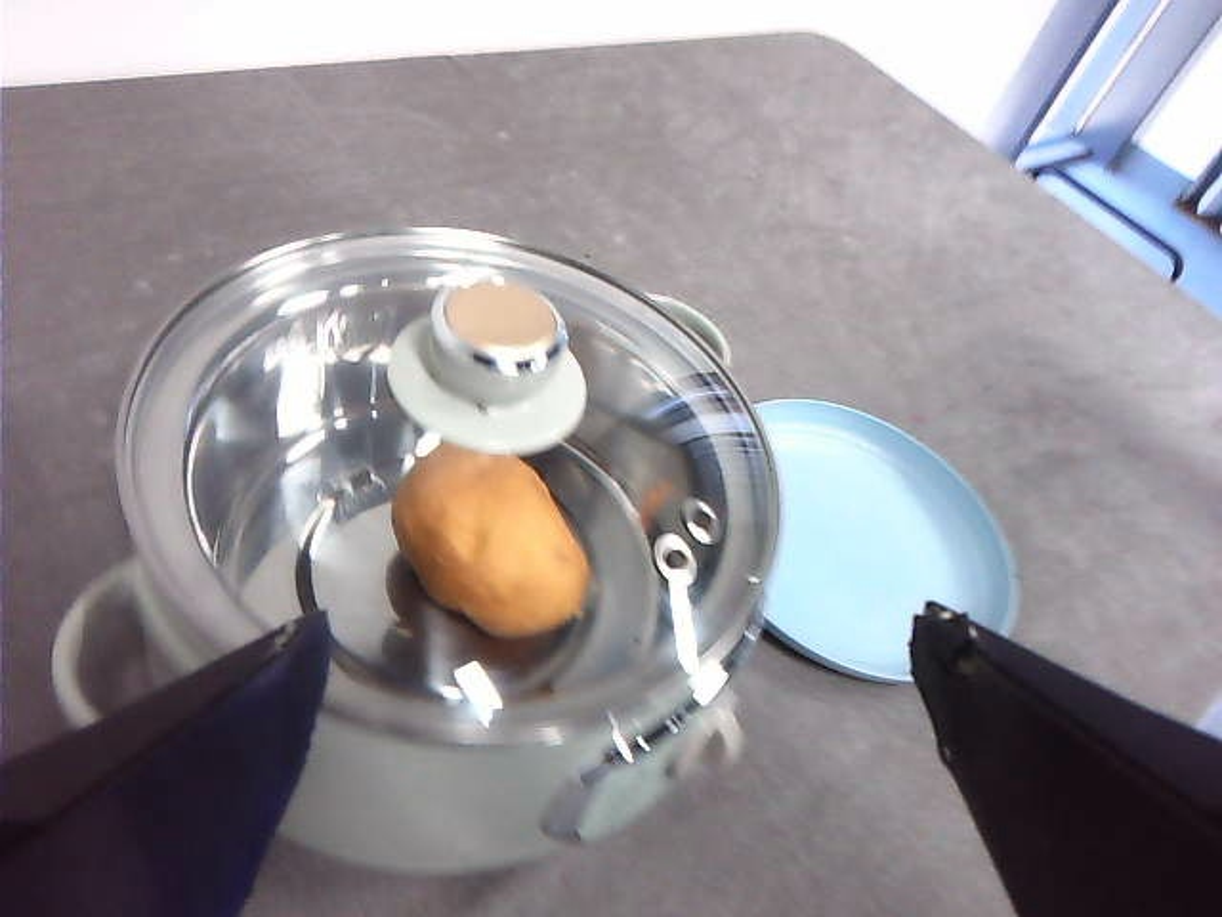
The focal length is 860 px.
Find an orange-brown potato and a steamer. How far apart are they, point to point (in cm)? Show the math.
Orange-brown potato: pixel (491, 541), depth ≈ 34.8 cm
Steamer: pixel (422, 575), depth ≈ 37.1 cm
Offset in the image plane ≈ 3.7 cm
Depth offset = 37.1 - 34.8 = 2.3 cm
Total distance = sqrt(offset in the image plane^2 + depth offset^2) = sqrt(3.7^2 + 2.3^2) = 4.4 cm
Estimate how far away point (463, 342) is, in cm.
28.1
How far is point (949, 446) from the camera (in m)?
0.620
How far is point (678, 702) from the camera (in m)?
0.294
